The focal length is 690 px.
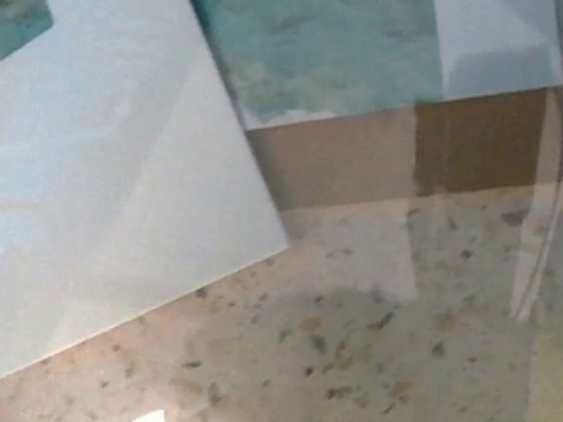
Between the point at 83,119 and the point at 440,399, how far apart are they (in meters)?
0.074

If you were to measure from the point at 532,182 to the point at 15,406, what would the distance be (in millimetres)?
100

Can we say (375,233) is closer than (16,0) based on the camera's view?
Yes

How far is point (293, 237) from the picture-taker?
0.107 meters

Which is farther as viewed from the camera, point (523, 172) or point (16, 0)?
point (16, 0)

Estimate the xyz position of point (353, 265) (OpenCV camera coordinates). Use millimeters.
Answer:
(11, 8, 104)

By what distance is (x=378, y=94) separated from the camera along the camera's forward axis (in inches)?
3.94

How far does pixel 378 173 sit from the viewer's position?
101 mm

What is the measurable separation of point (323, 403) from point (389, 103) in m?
0.047

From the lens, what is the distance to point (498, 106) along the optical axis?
93mm

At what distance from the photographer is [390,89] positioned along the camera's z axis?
99mm

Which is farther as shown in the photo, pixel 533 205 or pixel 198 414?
pixel 198 414

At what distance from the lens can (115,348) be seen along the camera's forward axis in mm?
123

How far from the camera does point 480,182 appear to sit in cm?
9.5

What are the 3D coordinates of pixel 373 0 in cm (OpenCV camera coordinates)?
(1.3, -3.0, 9.9)

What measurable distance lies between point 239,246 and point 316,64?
0.101 feet

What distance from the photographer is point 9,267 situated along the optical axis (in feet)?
0.430

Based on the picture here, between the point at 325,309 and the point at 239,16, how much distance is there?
4.7 cm

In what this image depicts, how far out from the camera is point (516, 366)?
0.310ft

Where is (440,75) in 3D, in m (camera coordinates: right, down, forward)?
(0.022, -0.019, 0.096)
